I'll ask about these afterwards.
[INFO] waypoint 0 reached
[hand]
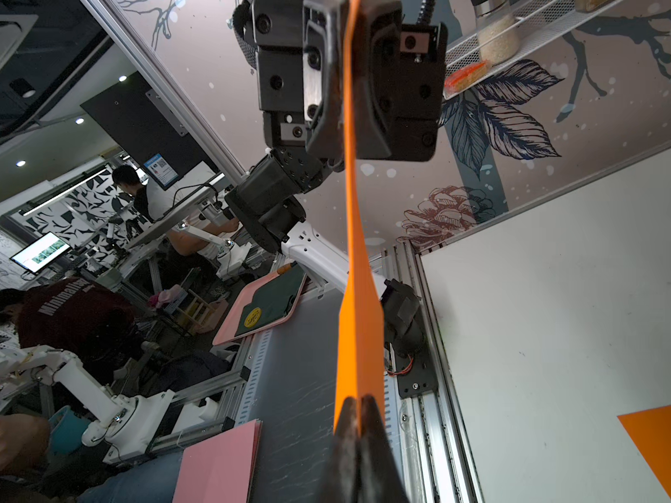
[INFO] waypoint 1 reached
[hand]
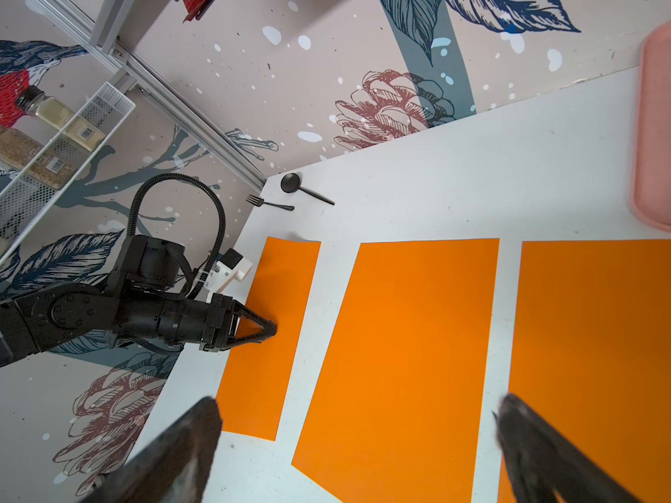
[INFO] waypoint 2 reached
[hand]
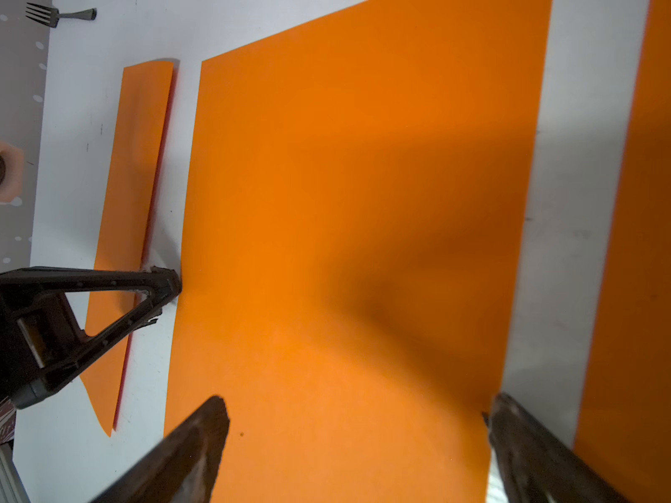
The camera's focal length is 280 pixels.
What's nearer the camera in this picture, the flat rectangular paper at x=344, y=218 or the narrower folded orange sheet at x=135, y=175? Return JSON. {"answer": "flat rectangular paper"}
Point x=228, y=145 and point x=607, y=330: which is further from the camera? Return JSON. {"answer": "point x=228, y=145"}
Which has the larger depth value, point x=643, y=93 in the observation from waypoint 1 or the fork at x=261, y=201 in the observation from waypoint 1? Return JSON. {"answer": "fork at x=261, y=201 in the observation from waypoint 1"}
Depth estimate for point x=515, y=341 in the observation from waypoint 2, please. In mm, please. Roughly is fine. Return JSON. {"answer_mm": 90}
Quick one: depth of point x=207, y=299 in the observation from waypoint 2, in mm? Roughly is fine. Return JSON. {"answer_mm": 190}
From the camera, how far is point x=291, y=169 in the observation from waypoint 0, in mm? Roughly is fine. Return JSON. {"answer_mm": 294}
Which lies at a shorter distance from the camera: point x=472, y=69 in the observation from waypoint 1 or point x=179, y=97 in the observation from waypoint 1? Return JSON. {"answer": "point x=472, y=69 in the observation from waypoint 1"}
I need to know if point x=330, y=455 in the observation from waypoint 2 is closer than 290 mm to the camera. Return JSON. {"answer": true}
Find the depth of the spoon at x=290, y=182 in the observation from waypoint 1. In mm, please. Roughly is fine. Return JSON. {"answer_mm": 694}
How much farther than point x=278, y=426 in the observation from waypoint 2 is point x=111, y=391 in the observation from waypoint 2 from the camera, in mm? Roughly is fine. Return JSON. {"answer_mm": 114}
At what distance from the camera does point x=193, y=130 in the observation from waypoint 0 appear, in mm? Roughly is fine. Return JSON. {"answer_mm": 636}
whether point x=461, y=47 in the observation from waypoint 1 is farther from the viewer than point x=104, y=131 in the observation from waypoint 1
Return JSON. {"answer": false}
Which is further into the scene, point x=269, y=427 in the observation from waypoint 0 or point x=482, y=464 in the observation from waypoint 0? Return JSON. {"answer": "point x=269, y=427 in the observation from waypoint 0"}
